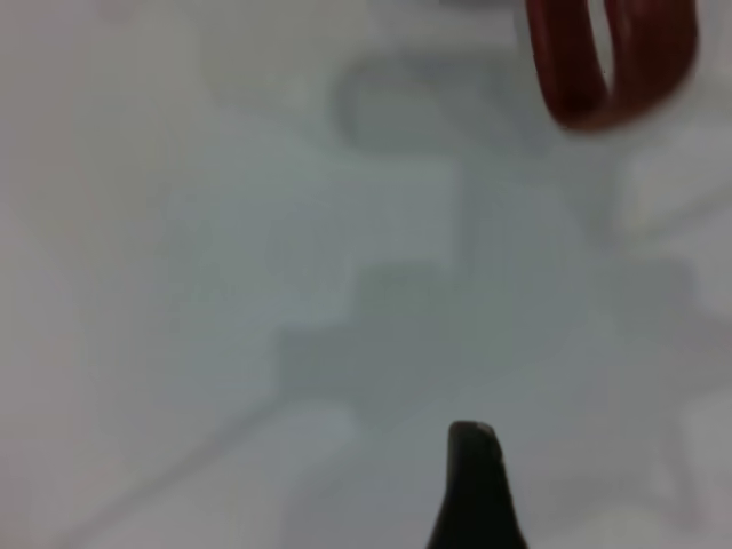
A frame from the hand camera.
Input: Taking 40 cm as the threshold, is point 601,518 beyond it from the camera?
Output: no
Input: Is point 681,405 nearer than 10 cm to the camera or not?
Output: no
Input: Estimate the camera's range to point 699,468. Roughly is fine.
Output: 24 cm
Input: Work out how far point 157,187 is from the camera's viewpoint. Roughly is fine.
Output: 21 cm
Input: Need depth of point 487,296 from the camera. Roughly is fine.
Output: 22 cm
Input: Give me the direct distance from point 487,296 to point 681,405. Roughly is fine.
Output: 8 cm
